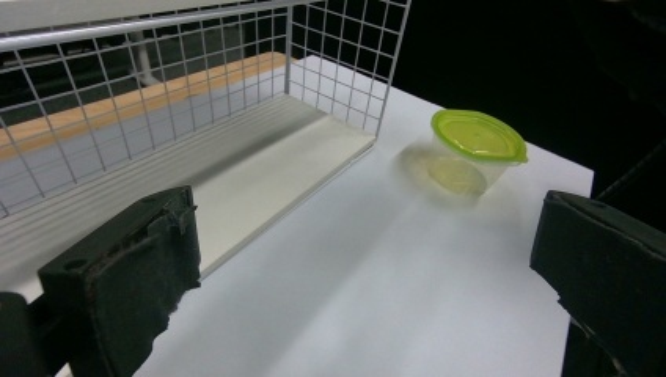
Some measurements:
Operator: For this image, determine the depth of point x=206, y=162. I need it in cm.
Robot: 34.8 centimeters.
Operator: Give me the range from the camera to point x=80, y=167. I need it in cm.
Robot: 33.3 centimeters.
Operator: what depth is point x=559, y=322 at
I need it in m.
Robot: 0.279 meters.
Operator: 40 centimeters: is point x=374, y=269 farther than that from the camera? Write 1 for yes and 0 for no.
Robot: 0
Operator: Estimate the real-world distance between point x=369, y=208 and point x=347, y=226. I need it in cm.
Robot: 3.7 centimeters.
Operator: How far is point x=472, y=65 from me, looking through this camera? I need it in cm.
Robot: 110.2 centimeters.
